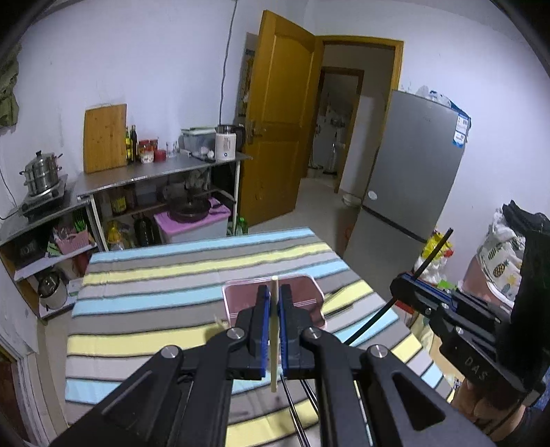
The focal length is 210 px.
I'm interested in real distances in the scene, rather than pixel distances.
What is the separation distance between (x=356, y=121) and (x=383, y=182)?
2041mm

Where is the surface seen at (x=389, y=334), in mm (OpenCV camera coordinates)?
(263, 247, 388)

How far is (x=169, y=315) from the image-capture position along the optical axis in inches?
14.49

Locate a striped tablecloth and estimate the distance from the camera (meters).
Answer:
(154,299), 0.392 meters

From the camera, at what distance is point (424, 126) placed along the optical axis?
848 mm

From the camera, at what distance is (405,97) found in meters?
0.86

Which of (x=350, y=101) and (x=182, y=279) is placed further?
(x=350, y=101)

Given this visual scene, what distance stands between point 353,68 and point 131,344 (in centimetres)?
349.2

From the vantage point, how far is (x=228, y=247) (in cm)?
61.7

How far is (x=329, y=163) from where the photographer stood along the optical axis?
3.96m

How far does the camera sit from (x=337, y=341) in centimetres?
7.0

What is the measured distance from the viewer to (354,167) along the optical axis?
294.5cm

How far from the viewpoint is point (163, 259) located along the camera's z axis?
1.719 feet

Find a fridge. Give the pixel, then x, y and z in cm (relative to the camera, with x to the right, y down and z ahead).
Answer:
(414,178), at (77.3, -26.2, 98.2)

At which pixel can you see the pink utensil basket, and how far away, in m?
[316,296], 0.325 m

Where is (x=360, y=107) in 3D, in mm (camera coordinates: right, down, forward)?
(1206, -1661, 2549)

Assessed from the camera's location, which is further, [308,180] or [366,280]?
[308,180]

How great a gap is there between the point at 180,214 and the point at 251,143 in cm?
75.4

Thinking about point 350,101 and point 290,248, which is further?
point 350,101

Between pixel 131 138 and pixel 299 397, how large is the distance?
1.60m

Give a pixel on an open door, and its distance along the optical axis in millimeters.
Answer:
(279, 119), 1659 millimeters

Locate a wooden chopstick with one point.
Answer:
(274, 336)
